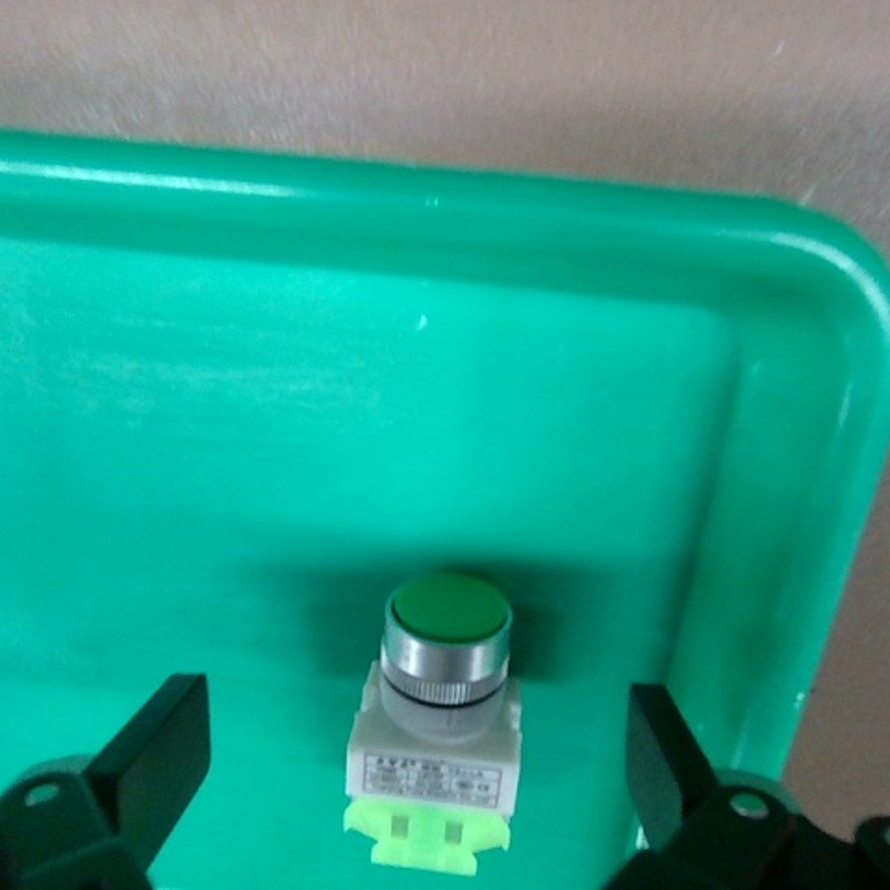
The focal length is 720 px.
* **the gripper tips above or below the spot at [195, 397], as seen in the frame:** below
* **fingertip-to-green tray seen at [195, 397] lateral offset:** left by 5 centimetres
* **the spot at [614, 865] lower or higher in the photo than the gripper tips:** lower
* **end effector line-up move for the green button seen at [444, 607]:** right by 1 centimetre and up by 3 centimetres
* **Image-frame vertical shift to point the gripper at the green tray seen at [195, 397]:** up
